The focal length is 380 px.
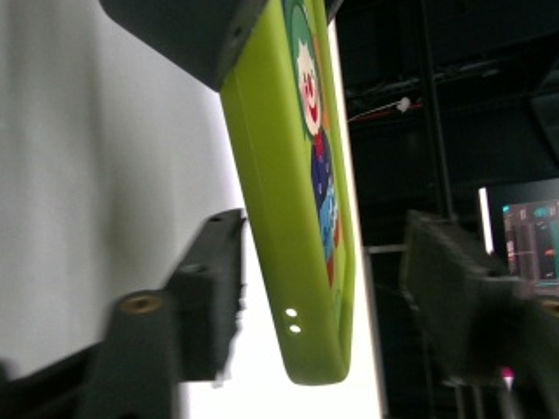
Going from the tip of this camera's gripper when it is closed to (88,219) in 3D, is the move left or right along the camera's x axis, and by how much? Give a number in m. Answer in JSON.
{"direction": "left", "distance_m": 0.073}

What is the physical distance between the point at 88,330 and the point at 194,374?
0.065 metres

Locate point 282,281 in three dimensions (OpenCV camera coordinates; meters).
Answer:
(0.001, 0.015, 0.078)

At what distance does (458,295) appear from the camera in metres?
0.077

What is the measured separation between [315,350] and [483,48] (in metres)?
1.068

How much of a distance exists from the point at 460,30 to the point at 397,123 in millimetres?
525

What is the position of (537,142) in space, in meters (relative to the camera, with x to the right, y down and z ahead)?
(0.751, -0.196, 1.081)

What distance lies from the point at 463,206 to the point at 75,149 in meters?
1.223

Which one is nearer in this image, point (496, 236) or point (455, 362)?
point (455, 362)

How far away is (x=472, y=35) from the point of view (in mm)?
930

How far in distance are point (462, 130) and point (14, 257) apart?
1.267 m

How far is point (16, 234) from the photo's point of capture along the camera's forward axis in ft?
0.341

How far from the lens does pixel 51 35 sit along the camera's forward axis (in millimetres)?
121

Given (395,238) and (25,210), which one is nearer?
(25,210)

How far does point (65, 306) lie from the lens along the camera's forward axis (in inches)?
4.46

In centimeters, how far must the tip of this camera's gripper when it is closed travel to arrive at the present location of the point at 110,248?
7.1

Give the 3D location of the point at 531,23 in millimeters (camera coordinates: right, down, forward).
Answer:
(594, -438, 871)

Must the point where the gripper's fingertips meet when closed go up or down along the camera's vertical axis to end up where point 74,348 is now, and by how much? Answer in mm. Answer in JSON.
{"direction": "down", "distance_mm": 35}

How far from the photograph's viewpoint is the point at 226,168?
0.660 ft

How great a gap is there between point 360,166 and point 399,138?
0.609ft

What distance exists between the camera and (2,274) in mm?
99

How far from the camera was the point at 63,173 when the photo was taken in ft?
0.388

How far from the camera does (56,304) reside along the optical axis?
0.111 metres

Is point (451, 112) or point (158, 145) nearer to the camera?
point (158, 145)

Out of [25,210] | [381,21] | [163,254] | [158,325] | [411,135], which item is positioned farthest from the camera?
[411,135]

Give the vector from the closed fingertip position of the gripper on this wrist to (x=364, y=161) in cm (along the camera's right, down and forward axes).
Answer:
(33.2, -20.1, 141.6)

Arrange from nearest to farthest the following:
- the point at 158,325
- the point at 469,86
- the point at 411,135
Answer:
the point at 158,325, the point at 469,86, the point at 411,135
